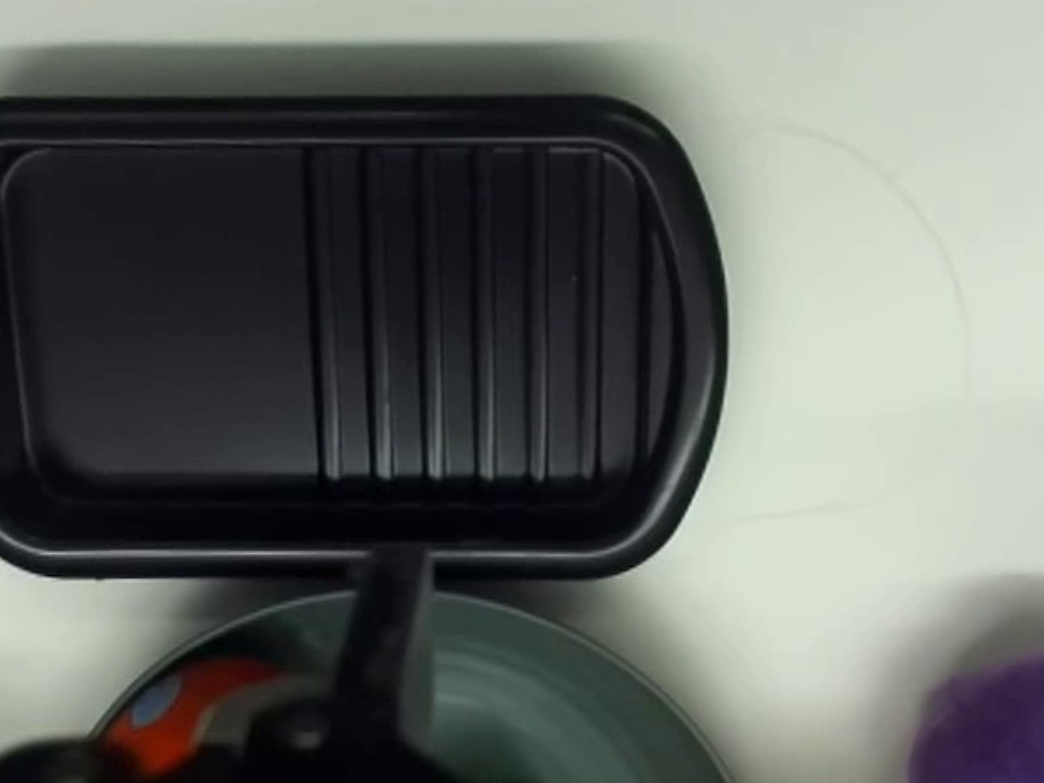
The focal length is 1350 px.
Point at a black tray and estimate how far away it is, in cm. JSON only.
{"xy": [313, 328], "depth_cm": 44.5}
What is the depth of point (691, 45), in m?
0.422
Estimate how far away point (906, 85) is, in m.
0.422
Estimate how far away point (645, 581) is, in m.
0.467
